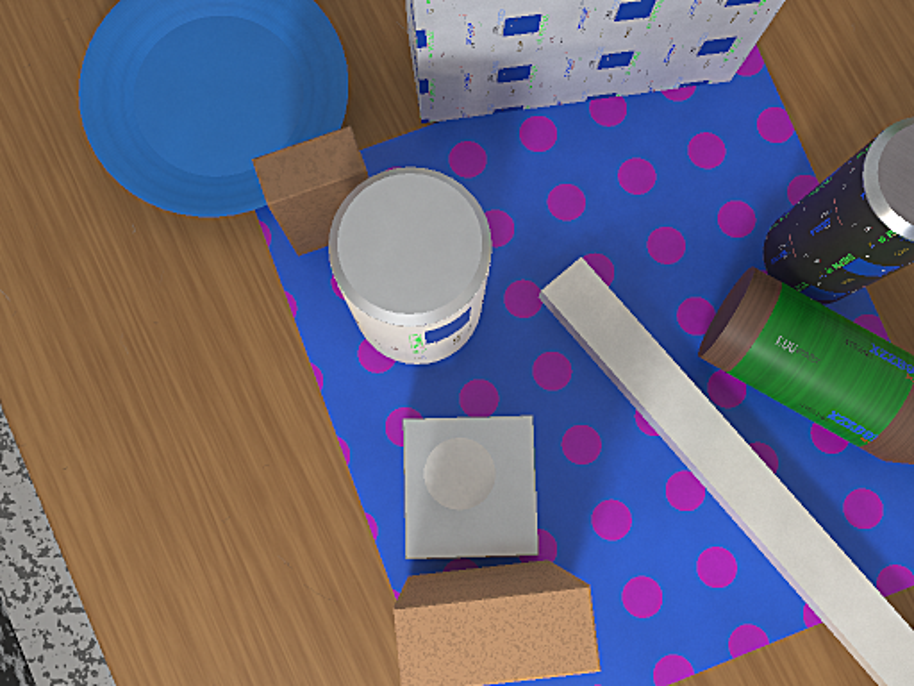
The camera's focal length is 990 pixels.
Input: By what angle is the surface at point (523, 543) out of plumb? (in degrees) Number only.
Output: 90
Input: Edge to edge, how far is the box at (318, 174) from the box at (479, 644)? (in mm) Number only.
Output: 174
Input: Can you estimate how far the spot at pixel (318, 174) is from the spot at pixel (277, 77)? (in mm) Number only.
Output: 128
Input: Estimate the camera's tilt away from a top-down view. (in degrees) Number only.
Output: 9
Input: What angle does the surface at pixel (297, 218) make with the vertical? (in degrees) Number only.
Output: 0
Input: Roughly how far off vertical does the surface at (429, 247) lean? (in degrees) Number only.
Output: 90
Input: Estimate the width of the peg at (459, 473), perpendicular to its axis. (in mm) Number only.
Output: 31
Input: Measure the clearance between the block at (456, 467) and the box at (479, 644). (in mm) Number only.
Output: 5
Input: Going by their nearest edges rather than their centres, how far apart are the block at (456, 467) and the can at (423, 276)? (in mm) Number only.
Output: 30
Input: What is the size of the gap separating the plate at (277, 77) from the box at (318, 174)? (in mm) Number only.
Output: 6
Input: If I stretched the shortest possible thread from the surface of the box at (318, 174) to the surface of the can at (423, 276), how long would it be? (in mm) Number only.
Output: 12
